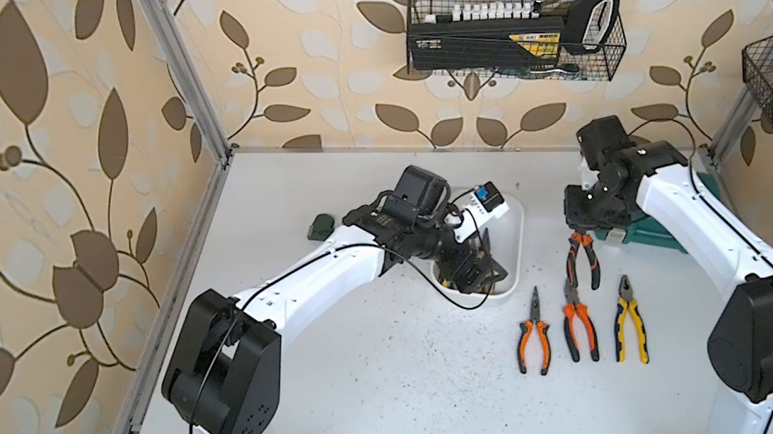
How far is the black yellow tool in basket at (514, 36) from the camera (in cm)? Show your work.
Edge pixels: (511, 1), (518, 71)
Physical span ≈ 11.2 cm
Span in the image = √((518 - 511)² + (71 - 1)²) = 70 px
Focal length ≈ 520 px
Distance = focal length × physical span / span in the image = 520 × 11.2 / 70 = 83.2 cm
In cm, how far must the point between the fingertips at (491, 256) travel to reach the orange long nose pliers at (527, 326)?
18.3
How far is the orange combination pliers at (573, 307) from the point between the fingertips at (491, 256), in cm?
23.0
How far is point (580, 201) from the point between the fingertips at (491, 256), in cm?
16.7
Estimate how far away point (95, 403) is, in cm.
83.3
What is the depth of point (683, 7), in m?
0.984
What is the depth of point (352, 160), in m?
1.242
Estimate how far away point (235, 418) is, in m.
0.458
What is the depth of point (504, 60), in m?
0.874
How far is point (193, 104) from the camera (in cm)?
113.8
